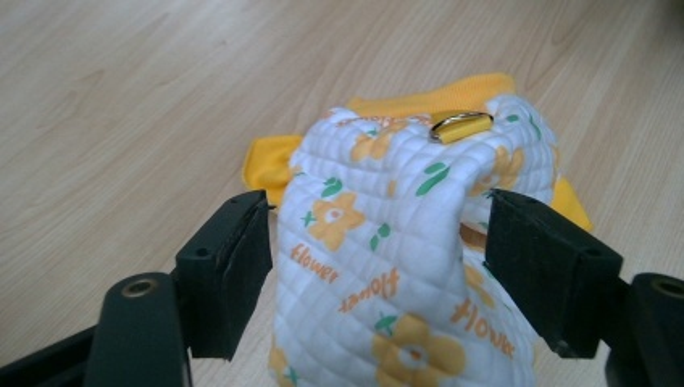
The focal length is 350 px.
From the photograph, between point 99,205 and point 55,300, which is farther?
point 99,205

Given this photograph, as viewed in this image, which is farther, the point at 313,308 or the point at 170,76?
the point at 170,76

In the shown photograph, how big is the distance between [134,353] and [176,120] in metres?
0.227

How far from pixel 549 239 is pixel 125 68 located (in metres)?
0.302

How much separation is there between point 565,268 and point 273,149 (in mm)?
182

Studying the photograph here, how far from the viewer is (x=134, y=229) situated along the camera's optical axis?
0.707 ft

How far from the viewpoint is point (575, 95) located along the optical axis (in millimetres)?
237

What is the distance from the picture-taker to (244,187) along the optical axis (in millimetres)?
223

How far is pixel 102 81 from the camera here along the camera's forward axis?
0.858 feet

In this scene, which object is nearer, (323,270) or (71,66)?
(323,270)

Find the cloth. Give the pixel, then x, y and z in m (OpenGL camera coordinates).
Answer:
(394,242), at (0.018, -0.016, -0.115)

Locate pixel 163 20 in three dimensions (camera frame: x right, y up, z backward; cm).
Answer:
(-14.4, 14.1, -28.3)

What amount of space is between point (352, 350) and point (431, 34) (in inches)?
9.26

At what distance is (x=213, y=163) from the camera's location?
230mm

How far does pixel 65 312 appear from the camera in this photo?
0.652 ft

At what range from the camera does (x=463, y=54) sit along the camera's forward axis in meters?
0.255

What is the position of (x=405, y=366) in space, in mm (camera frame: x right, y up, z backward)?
(21, -55, -110)

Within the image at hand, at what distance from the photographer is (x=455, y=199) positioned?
0.313ft
